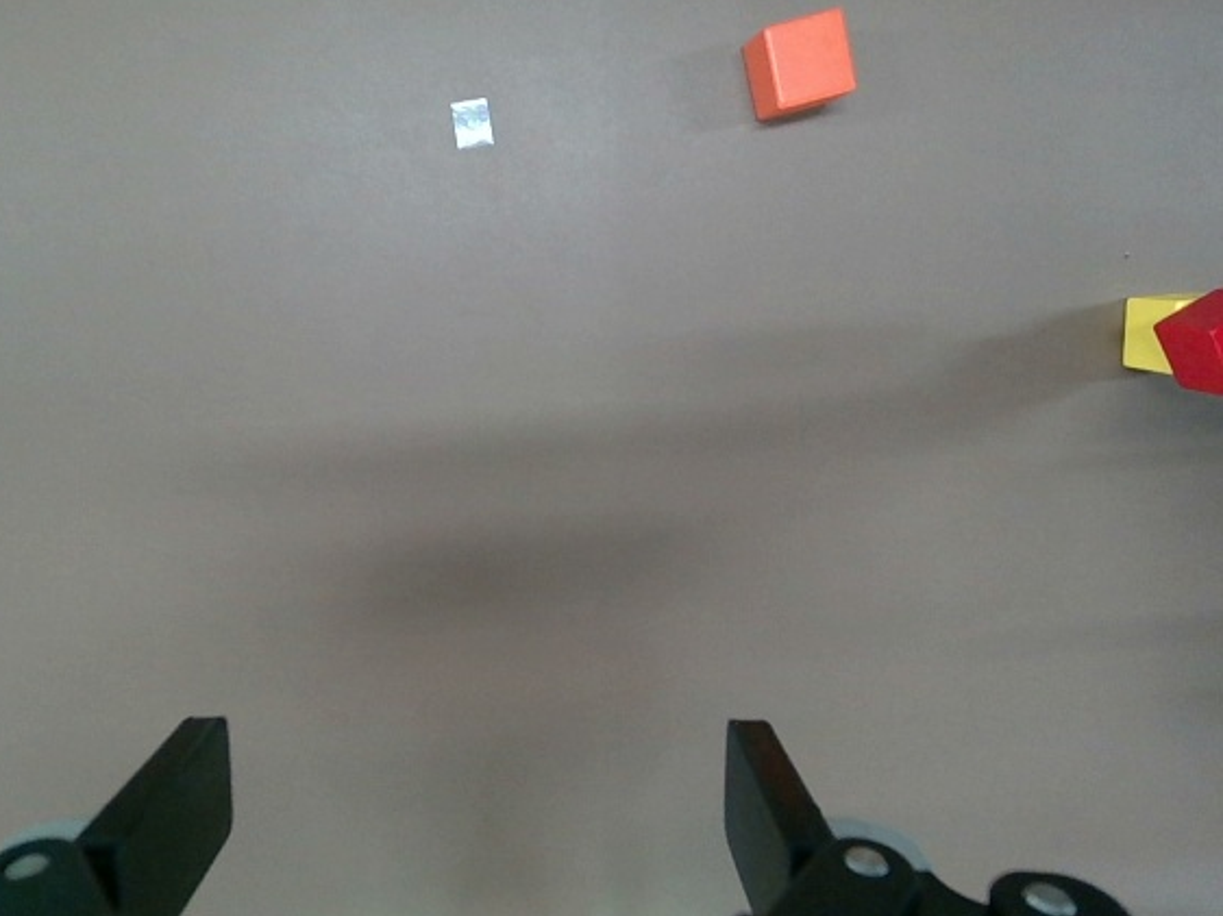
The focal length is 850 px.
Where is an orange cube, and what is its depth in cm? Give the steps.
Pixel: (799, 64)
Edge pixels: (749, 77), (850, 52)
Size in pixels = sqrt((850 - 749)^2 + (77 - 52)^2) = 104 px
Real size ≈ 6.1 cm
Depth = focal length * real size / size in pixels = 850 * 6.1 / 104 = 49.9 cm
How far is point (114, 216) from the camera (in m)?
0.56
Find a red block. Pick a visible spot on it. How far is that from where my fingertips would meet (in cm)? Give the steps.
Where the fingertips would meet: pixel (480, 739), depth ≈ 16.4 cm
Red block: pixel (1191, 333), depth ≈ 52.1 cm
Ahead = object depth - fingertip depth = 52.1 - 16.4 = 35.7 cm
Right of the fingertips ≈ 42.1 cm
Down from the fingertips ≈ -11.6 cm
Straight-line distance = sqrt(ahead^2 + right^2 + down^2) = sqrt(35.7^2 + 42.1^2 + (-11.6)^2) = 56.4 cm
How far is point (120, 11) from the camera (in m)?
0.54
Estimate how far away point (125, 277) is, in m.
0.57
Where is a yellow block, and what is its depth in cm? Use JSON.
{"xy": [1143, 355], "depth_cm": 58.5}
